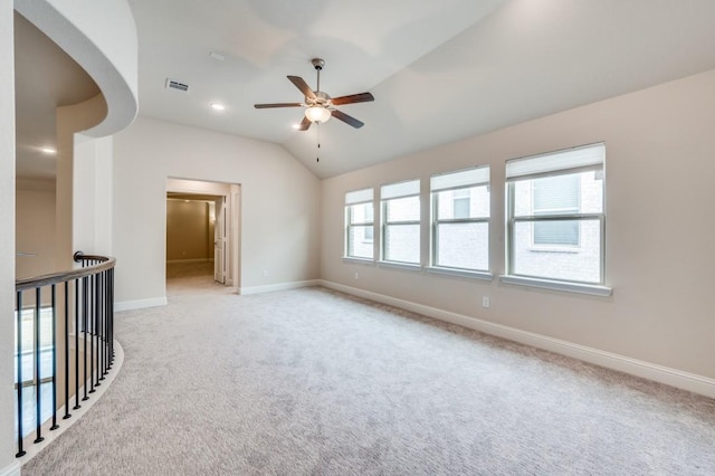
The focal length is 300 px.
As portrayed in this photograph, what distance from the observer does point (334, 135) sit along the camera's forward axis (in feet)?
17.4

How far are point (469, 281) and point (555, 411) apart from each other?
1970mm

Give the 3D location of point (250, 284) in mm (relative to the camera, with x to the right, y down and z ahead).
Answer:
(-2142, 931, 5996)

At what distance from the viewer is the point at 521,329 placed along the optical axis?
3.47 meters

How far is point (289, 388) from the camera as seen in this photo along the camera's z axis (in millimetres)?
2439

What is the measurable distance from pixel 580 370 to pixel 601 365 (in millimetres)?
273

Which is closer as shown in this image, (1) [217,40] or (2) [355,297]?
(1) [217,40]

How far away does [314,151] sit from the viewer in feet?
19.7

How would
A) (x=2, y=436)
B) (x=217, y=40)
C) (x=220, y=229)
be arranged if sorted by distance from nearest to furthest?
(x=2, y=436) → (x=217, y=40) → (x=220, y=229)

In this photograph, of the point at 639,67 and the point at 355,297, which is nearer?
the point at 639,67

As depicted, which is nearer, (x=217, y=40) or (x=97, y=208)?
(x=217, y=40)

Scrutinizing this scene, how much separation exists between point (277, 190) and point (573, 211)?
17.0 feet

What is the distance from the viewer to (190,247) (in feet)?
37.7

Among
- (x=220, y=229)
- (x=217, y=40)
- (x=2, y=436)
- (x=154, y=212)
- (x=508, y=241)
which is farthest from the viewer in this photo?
(x=220, y=229)

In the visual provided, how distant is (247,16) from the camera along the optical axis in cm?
264

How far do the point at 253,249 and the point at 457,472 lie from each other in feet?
17.3

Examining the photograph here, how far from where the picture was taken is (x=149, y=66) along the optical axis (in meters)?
3.42

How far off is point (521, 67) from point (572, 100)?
618 mm

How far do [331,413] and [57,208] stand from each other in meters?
4.05

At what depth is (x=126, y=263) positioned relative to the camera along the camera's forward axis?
15.6 feet

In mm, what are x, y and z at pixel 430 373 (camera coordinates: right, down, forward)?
(663, 1229, 2705)

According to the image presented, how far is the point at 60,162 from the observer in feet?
11.7

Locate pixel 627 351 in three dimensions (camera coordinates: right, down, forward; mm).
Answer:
(2484, 1044, 2750)
